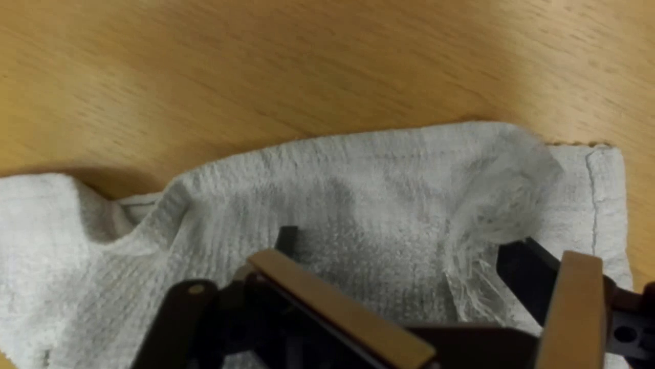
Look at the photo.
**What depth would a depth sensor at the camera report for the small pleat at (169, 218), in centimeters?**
17.6 cm

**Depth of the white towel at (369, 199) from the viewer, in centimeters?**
17.1 cm

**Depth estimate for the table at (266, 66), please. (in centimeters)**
17.1 cm

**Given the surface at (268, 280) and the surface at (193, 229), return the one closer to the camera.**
the surface at (268, 280)

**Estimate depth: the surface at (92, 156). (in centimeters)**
19.8 cm

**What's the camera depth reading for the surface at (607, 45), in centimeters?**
14.7 cm

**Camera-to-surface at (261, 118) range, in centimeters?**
17.7 cm

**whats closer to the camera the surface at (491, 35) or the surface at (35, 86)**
the surface at (491, 35)

